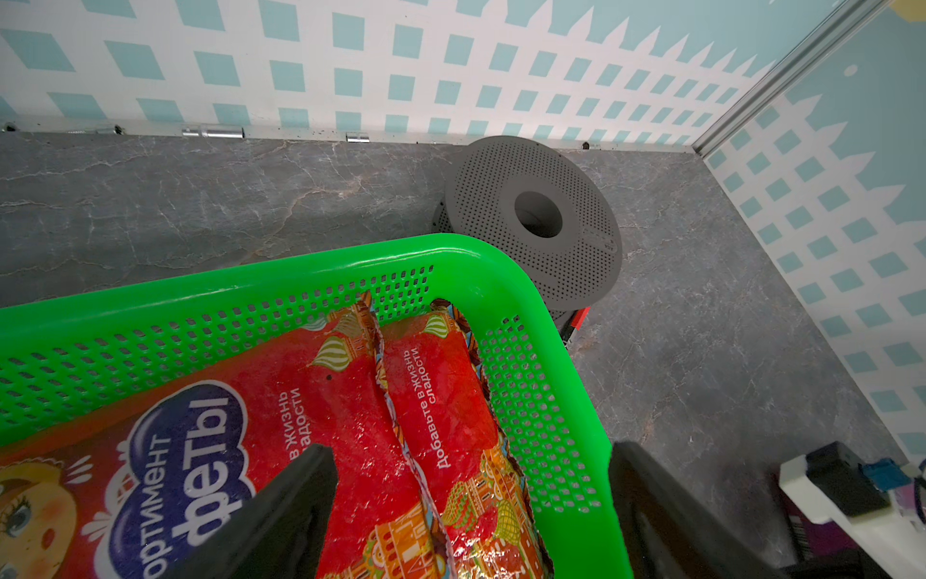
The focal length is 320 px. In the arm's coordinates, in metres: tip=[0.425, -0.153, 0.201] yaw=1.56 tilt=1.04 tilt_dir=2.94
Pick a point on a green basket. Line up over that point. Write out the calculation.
Green basket: at (98, 346)
Where the gripper would land: (408, 476)
Offset right in the picture ≈ -0.166 m
Offset up in the picture ≈ 0.054 m
Picture right, in the arm's axes = (cos(yaw), sin(yaw)) = (cos(1.56), sin(1.56)) = (0.011, 1.000)
Picture up, in the arm's axes = (-sin(yaw), cos(yaw)) = (-1.000, 0.011)
Move = offset right × picture right + offset up × picture up = -0.166 × (0.011, 1.000) + 0.054 × (-1.000, 0.011) = (-0.056, -0.165) m
Goal = tip + move = (0.425, -0.153) + (-0.056, -0.165) = (0.369, -0.318) m
Length of the move = √((-0.056)² + (-0.165)²) = 0.174 m
Lined up already (within 0.02 m)? 0.174 ≥ 0.02, so no
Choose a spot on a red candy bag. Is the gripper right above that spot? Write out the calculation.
Red candy bag: at (429, 372)
Where the gripper would land: (408, 476)
Offset right in the picture ≈ 0.012 m
Offset up in the picture ≈ 0.063 m
Picture right, in the arm's axes = (cos(yaw), sin(yaw)) = (cos(1.56), sin(1.56)) = (0.011, 1.000)
Picture up, in the arm's axes = (-sin(yaw), cos(yaw)) = (-1.000, 0.011)
Move = offset right × picture right + offset up × picture up = 0.012 × (0.011, 1.000) + 0.063 × (-1.000, 0.011) = (-0.063, 0.013) m
Goal = tip + move = (0.425, -0.153) + (-0.063, 0.013) = (0.362, -0.140) m
Length of the move = √((-0.063)² + 0.013²) = 0.064 m
Lined up (within 0.02 m)? 0.064 ≥ 0.02, so no
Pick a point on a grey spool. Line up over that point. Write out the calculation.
Grey spool: at (522, 199)
Where the gripper would land: (408, 476)
Offset right in the picture ≈ 0.099 m
Offset up in the picture ≈ 0.237 m
Picture right, in the arm's axes = (cos(yaw), sin(yaw)) = (cos(1.56), sin(1.56)) = (0.011, 1.000)
Picture up, in the arm's axes = (-sin(yaw), cos(yaw)) = (-1.000, 0.011)
Move = offset right × picture right + offset up × picture up = 0.099 × (0.011, 1.000) + 0.237 × (-1.000, 0.011) = (-0.236, 0.102) m
Goal = tip + move = (0.425, -0.153) + (-0.236, 0.102) = (0.189, -0.051) m
Length of the move = √((-0.236)² + 0.102²) = 0.257 m
Lined up already (within 0.02 m)? 0.257 ≥ 0.02, so no
